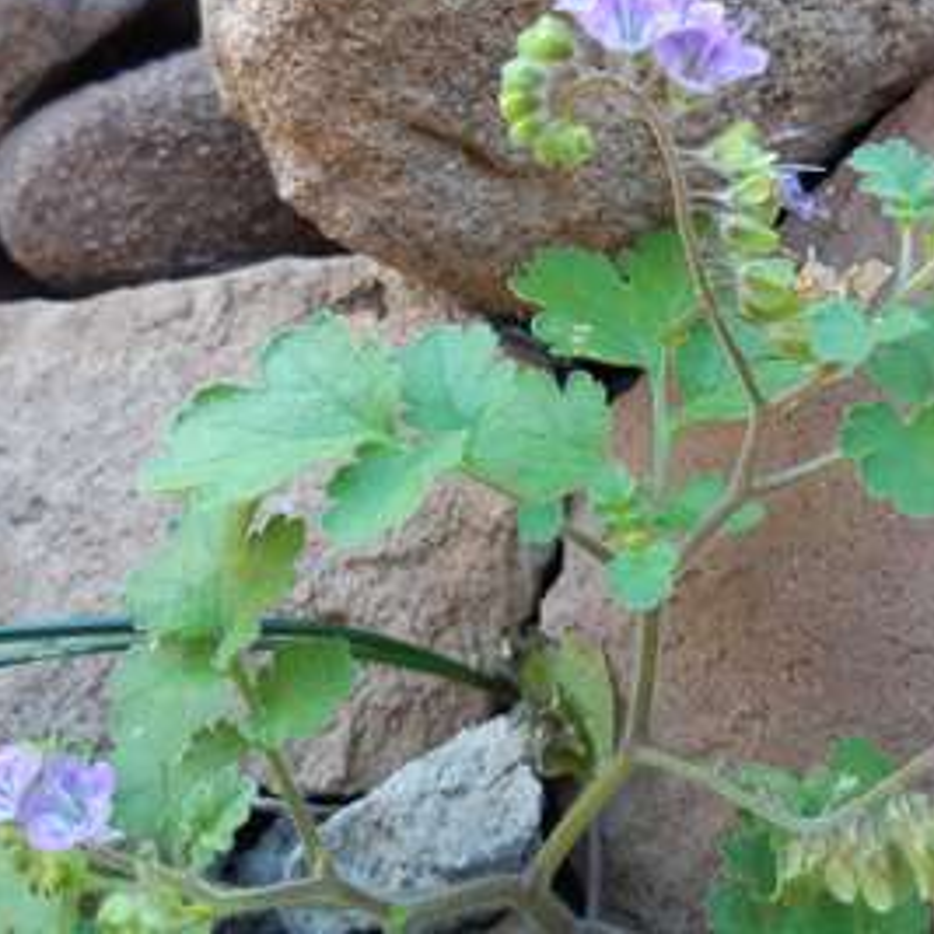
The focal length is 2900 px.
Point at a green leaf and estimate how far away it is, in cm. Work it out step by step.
Position in the image: (281, 418)
Opposite edges: (145, 484), (393, 362)
Size in the image = √((393 − 145)² + (484 − 362)²) = 276 px
True size ≈ 4.5 cm
Depth = focal length × true size ÷ size in the image = 2900 × 4.5 ÷ 276 = 47.3 cm
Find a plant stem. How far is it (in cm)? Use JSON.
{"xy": [862, 799], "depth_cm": 42.9}
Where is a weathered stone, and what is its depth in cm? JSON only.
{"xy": [138, 183], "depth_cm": 66.5}
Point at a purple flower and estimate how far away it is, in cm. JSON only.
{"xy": [36, 799], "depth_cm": 44.2}
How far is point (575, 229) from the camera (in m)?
0.549
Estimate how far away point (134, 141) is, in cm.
66.1
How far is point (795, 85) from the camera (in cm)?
55.0
